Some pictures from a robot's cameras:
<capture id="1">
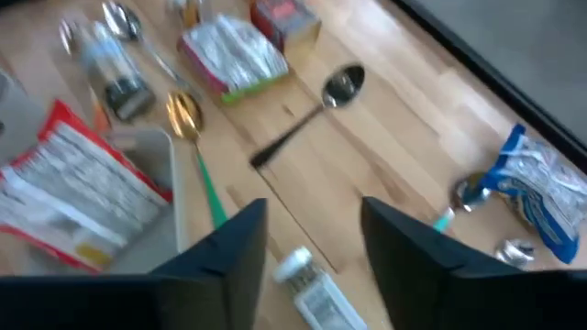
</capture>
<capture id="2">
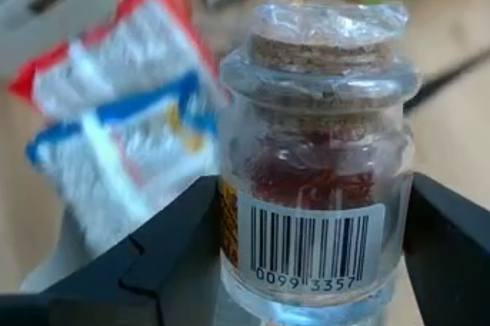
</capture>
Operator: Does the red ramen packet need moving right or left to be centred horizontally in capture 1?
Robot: right
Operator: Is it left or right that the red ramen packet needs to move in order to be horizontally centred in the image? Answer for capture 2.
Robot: right
